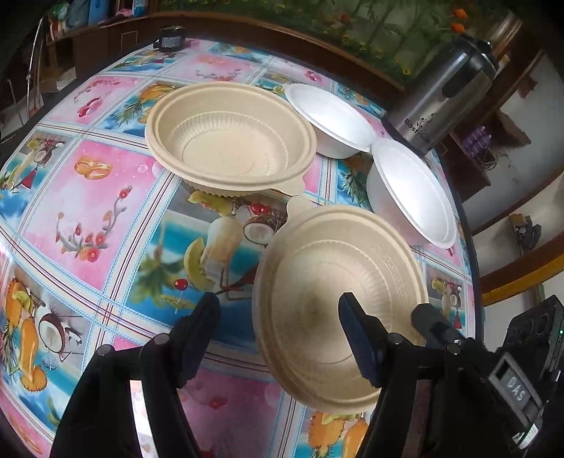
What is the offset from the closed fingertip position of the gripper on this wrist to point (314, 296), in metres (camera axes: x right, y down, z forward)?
(0.028, 0.010, 0.036)

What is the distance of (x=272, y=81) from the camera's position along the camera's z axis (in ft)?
0.98

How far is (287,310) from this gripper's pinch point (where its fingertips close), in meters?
0.03

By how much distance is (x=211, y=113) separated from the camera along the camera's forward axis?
194 millimetres

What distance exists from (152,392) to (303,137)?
202 mm

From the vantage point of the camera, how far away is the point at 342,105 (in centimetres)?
25.4

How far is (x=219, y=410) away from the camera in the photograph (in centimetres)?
10.8

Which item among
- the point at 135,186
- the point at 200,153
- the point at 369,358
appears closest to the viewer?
the point at 369,358

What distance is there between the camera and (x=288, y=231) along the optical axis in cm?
13.1

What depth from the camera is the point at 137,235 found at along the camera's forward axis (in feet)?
0.46

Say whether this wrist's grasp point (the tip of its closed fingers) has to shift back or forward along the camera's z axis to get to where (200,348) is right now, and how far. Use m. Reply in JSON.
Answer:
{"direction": "back", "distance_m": 0.048}

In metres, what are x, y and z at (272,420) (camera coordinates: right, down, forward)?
(-0.005, 0.129, 0.115)

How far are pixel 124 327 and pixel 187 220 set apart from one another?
94 mm

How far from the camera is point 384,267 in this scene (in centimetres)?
17.3

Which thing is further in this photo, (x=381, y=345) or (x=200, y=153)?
(x=200, y=153)

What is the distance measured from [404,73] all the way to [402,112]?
914mm

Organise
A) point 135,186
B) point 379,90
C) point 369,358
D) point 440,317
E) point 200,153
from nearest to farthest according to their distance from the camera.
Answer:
point 369,358 → point 440,317 → point 135,186 → point 200,153 → point 379,90

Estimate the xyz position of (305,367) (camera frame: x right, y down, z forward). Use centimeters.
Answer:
(1.9, 9.2, 13.6)

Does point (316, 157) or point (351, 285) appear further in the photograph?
point (316, 157)

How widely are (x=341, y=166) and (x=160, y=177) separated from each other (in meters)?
0.20

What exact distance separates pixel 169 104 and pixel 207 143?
0.196 feet

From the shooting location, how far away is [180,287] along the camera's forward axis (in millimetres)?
137

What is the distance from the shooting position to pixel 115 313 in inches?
4.40

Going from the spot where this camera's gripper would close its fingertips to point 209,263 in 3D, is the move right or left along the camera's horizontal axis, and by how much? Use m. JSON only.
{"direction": "left", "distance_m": 0.051}

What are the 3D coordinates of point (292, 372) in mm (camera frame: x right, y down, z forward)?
(7, 73, 103)

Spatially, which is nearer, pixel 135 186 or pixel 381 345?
pixel 381 345

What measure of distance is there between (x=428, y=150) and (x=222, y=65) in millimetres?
435
